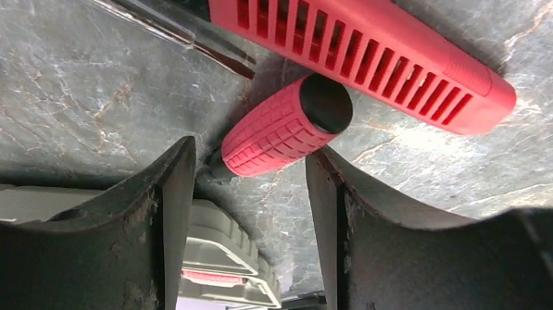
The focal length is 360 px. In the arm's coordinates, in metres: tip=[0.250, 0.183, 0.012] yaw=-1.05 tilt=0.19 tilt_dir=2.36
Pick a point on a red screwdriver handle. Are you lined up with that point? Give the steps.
Red screwdriver handle: at (280, 130)
Spot straight below the gripper: (249, 145)
Gap right in the image: about 0.012 m
Gap up in the image: about 0.039 m
Image right, in the arm's axes = (cos(yaw), sin(yaw)) = (cos(-1.05), sin(-1.05)) = (0.498, -0.867)
Image up, in the arm's axes = (-sin(yaw), cos(yaw)) = (0.867, 0.498)
Move = gap right * image right + gap up * image up = 0.012 * (0.498, -0.867) + 0.039 * (0.867, 0.498) = (0.040, 0.009) m
Target = tip + move = (0.250, 0.183) + (0.040, 0.009) = (0.290, 0.192) m
Length of the move = sqrt(0.040^2 + 0.009^2) = 0.041 m
Lined up (within 0.02 m)? 0.041 >= 0.02, so no
